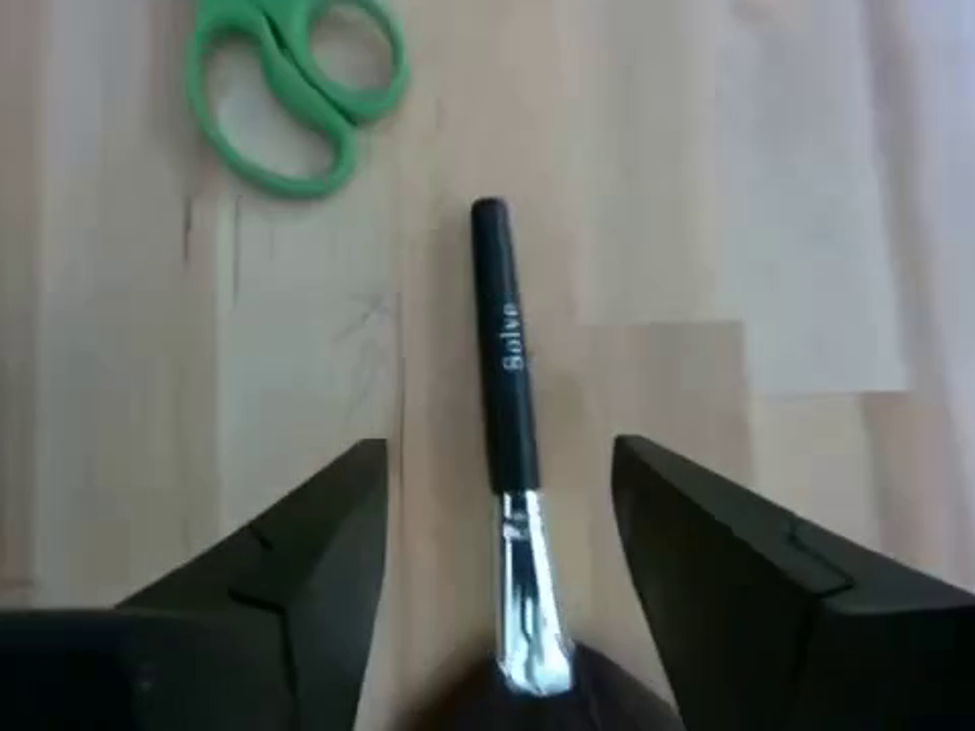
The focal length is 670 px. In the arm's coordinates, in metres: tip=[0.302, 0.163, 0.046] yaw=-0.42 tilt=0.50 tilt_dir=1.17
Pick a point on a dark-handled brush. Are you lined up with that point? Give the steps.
Dark-handled brush: at (504, 407)
Going straight down, the gripper lands at: (499, 467)
Error right in the image ≈ 0.001 m
Error up in the image ≈ 0.015 m
Image right, in the arm's axes = (cos(yaw), sin(yaw)) = (cos(-0.42), sin(-0.42)) = (0.913, -0.408)
Image up, in the arm's axes = (-sin(yaw), cos(yaw)) = (0.408, 0.913)
Move = error right × image right + error up × image up = 0.001 × (0.913, -0.408) + 0.015 × (0.408, 0.913) = (0.007, 0.013) m
New position = tip + move = (0.302, 0.163) + (0.007, 0.013) = (0.309, 0.176) m
Distance to move = √(0.007² + 0.013²) = 0.015 m
Lined up (within 0.02 m)? 0.015 < 0.02, so yes
